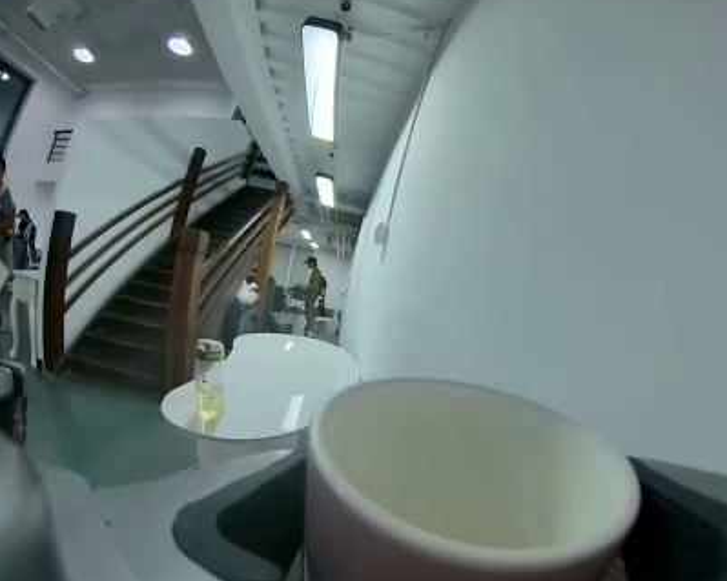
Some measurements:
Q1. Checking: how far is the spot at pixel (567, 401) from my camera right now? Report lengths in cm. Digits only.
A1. 13.8

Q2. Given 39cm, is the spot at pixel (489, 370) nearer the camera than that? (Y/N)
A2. Y

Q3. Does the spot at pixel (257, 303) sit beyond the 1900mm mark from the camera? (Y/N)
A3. Y

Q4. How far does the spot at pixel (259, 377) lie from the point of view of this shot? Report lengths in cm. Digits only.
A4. 93.6

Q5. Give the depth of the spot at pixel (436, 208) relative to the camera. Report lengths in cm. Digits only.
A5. 54.3

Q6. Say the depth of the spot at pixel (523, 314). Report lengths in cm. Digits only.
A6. 20.8

